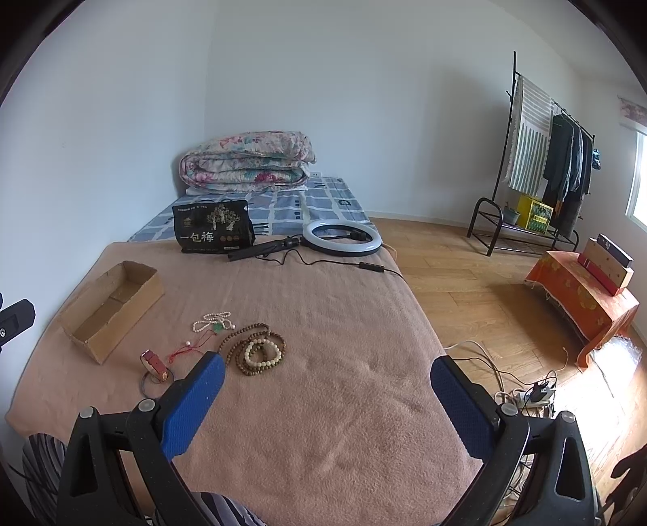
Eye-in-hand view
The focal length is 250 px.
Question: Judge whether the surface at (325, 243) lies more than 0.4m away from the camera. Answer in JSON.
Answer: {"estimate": true}

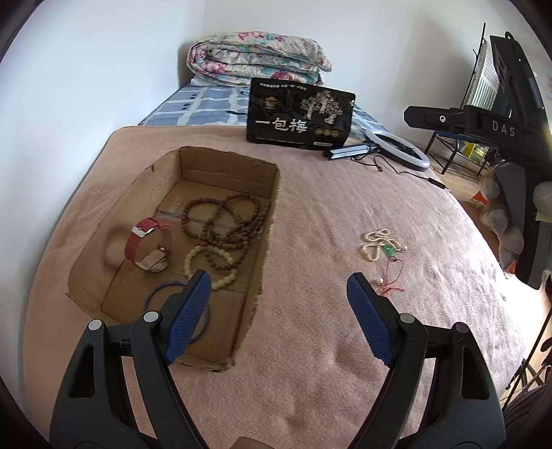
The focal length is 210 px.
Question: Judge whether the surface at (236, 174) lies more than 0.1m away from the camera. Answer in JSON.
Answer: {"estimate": true}

